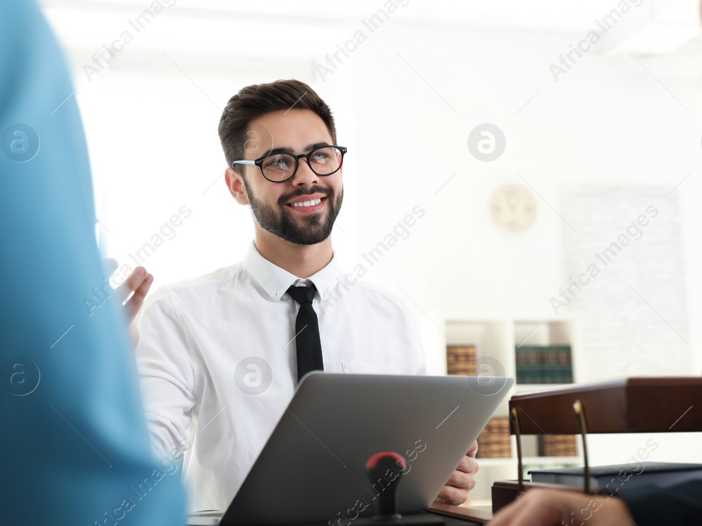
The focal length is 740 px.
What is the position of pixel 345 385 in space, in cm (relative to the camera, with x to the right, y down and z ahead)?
(-1, 17, 104)

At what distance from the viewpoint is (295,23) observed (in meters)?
4.77

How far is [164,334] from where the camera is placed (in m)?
2.25

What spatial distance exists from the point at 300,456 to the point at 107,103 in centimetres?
413

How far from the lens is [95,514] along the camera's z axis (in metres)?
0.32

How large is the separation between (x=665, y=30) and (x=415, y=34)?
1.68 meters

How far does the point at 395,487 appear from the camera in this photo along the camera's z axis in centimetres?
100

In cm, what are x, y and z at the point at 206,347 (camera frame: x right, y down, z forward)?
(-43, 25, 224)

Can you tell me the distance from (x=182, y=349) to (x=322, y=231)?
0.58 m

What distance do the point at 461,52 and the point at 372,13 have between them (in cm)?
73

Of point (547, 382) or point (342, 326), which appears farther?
point (547, 382)

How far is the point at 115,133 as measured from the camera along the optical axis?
15.3ft

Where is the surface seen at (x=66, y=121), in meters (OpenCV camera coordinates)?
(-0.13, -0.06, 0.33)

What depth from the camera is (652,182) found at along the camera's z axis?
5.37 meters

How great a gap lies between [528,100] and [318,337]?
3.58 m

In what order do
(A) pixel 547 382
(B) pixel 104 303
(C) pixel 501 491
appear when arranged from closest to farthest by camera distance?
(B) pixel 104 303
(C) pixel 501 491
(A) pixel 547 382

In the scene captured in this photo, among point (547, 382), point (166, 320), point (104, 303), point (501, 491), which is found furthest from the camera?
point (547, 382)

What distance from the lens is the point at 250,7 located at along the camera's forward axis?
4.67m

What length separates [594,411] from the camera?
3.18ft

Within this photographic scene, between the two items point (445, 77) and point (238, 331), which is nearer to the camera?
point (238, 331)

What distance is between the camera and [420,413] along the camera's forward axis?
1.13 m

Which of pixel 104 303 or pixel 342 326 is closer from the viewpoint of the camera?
pixel 104 303

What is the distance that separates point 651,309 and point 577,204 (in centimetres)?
90
